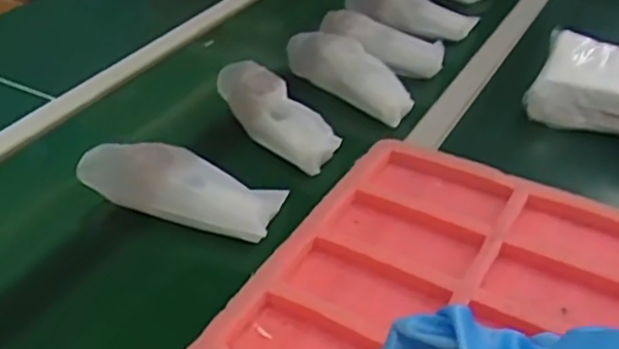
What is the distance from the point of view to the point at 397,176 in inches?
28.62

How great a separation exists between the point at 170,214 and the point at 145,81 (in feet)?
2.223

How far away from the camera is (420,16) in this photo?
1021mm

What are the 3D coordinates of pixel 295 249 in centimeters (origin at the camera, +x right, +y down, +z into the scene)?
(-1.2, 7.0, 62.8)

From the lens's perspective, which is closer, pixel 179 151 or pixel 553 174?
pixel 179 151

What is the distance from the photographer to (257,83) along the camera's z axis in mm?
821

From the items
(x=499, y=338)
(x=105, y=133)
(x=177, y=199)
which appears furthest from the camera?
(x=105, y=133)

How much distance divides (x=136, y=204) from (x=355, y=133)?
32.3 cm

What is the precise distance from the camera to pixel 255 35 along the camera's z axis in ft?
4.330

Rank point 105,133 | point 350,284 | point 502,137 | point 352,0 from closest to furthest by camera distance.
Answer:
point 350,284, point 502,137, point 352,0, point 105,133

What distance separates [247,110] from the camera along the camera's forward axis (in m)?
0.827

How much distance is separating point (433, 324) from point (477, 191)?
28.5 centimetres

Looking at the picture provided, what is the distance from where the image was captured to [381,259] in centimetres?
62.1

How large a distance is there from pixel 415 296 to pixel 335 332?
0.083m

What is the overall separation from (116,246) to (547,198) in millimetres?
464

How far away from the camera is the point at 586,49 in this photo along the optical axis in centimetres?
81.7

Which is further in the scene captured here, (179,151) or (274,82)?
(274,82)

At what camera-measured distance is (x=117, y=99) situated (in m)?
1.338

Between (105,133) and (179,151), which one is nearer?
(179,151)

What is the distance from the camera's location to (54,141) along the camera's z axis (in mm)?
1388

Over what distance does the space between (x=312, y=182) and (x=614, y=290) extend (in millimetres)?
332

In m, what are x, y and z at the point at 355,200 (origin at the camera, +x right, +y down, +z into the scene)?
(0.047, 0.027, 0.690)

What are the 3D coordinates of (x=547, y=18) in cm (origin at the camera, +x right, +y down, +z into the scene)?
(36.6, -24.0, 103.7)
